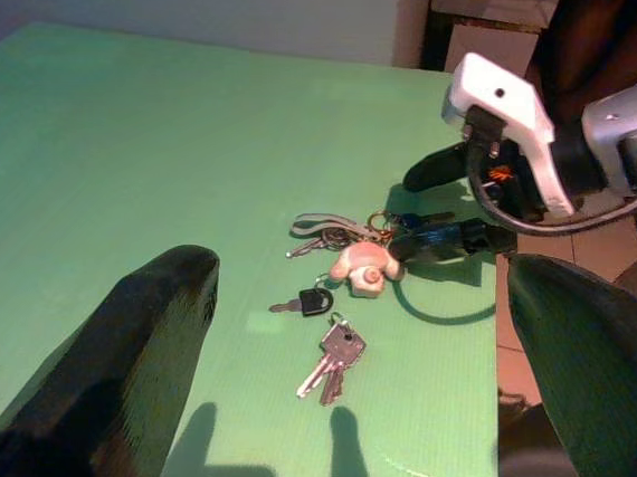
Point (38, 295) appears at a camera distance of 11.8 in.
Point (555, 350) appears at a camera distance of 3.3 in.
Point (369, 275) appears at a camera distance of 11.7 in.
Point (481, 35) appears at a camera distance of 35.9 in.
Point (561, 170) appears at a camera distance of 9.9 in.
